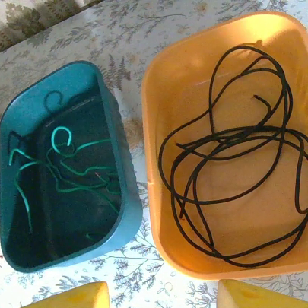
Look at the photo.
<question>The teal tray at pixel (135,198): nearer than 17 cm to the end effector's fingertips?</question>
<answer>No</answer>
